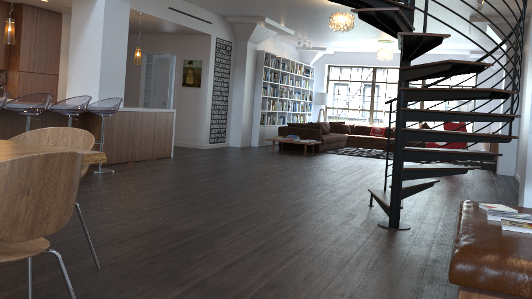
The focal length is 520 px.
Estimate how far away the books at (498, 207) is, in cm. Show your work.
Edges: (479, 207), (516, 210)
True size: about 25.3 cm
Size in the image = sqrt((516 - 479)^2 + (210 - 207)^2) = 37 px
Distance from the camera = focal length * true size / size in the image = 520 * 25.3 / 37 = 355.6 cm
